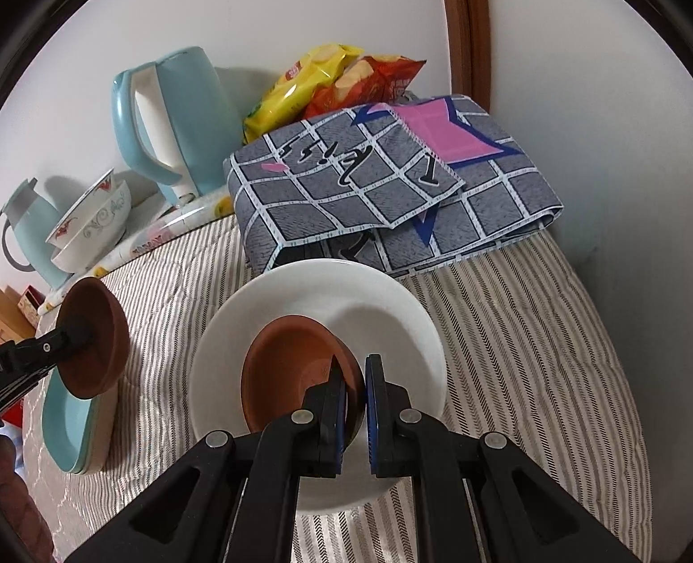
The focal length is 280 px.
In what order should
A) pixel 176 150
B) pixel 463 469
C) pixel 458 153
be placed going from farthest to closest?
pixel 176 150
pixel 458 153
pixel 463 469

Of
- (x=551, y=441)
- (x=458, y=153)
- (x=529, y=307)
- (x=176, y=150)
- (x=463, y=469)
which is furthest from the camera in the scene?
(x=176, y=150)

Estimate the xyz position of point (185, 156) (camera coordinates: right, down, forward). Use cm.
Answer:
(-18.7, -14.6, 25.5)

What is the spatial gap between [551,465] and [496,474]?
118 millimetres

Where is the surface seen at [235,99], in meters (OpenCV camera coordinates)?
(-0.178, -0.289, 0.342)

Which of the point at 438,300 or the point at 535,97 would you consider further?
the point at 535,97

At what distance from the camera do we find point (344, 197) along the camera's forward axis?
0.664 ft

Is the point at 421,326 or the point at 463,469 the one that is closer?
the point at 463,469

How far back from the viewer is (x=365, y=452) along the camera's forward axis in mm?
119

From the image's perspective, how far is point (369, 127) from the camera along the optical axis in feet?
0.718

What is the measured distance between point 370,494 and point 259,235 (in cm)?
15.1

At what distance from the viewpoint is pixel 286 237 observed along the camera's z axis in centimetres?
15.4

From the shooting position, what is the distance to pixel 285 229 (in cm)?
15.8

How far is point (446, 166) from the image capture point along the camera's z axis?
201mm

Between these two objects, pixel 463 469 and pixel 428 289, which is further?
pixel 428 289

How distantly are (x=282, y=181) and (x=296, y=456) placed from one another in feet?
0.644

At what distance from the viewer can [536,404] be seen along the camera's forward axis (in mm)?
128

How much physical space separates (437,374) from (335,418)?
4.7 centimetres

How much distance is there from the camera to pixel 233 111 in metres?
0.281

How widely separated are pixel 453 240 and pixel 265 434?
7.24 inches

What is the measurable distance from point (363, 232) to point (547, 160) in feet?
1.012

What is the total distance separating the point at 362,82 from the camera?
0.694 feet

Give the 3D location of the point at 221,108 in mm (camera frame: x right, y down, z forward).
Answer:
(-153, -212, 263)
